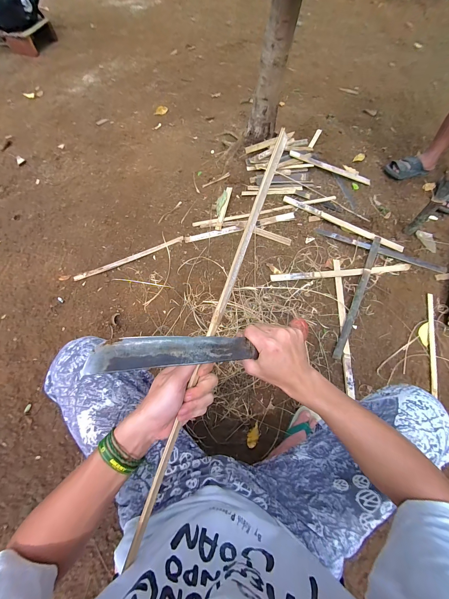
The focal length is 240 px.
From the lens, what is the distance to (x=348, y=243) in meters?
1.069

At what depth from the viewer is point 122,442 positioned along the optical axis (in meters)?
0.300

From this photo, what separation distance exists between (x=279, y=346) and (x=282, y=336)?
0.015 m

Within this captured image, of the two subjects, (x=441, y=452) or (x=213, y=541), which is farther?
(x=441, y=452)

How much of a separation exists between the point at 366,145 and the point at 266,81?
0.868 meters

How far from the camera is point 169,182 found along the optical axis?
3.951 ft

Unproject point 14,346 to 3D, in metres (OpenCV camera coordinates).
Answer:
(-0.754, 0.168, 0.852)

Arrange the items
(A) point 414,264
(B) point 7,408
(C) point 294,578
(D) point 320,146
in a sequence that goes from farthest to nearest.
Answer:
1. (D) point 320,146
2. (A) point 414,264
3. (B) point 7,408
4. (C) point 294,578

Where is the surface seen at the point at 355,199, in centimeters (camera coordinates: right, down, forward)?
(66.3, -50.4, 119.9)

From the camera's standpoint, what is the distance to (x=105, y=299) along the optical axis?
0.944 metres

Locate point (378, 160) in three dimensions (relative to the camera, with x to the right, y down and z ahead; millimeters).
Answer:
(891, -803, 1376)

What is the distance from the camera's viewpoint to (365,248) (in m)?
1.057

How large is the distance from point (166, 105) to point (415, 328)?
191.1 centimetres

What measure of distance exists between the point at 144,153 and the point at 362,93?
1.737m

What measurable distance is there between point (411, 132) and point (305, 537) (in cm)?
221.5

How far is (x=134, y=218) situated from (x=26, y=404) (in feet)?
2.719

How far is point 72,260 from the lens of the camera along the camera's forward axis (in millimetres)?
1020

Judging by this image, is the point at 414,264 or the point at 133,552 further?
the point at 414,264

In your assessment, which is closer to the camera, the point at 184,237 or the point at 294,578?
the point at 294,578

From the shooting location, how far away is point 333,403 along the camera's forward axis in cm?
34.7

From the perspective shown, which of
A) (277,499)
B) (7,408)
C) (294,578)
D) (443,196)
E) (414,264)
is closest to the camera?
(294,578)

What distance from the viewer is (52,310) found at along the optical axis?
36.22 inches

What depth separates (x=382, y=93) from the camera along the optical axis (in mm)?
1817
